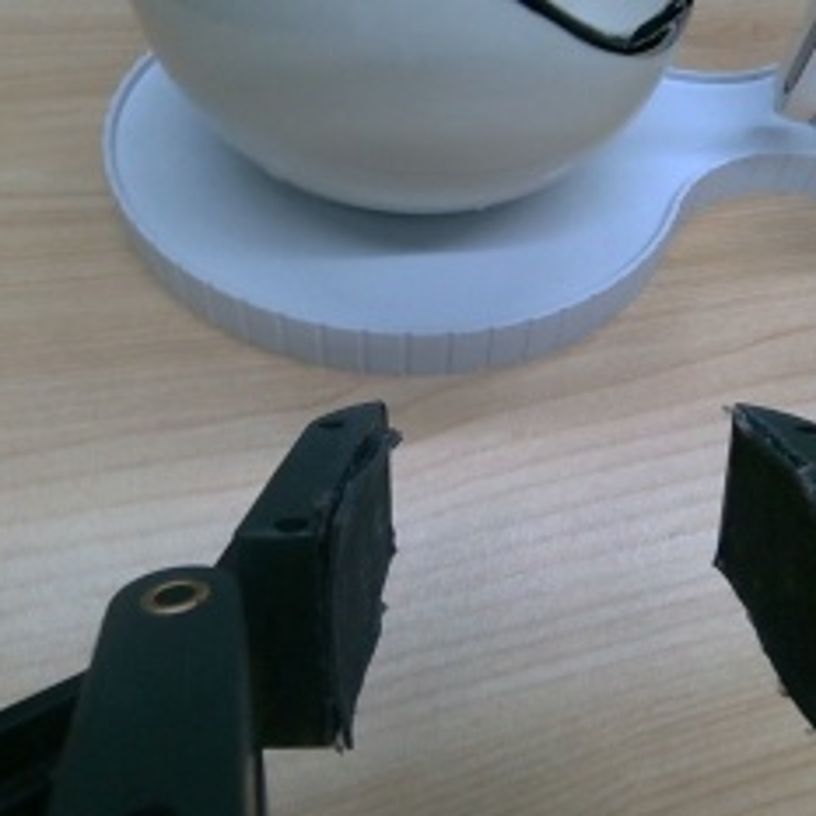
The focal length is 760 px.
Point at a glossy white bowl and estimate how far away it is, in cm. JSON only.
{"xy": [418, 106], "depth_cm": 14.8}
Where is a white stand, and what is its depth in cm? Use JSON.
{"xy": [379, 292], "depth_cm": 19.0}
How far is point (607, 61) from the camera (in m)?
0.156
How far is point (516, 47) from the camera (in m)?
0.143
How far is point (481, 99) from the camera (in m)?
0.150
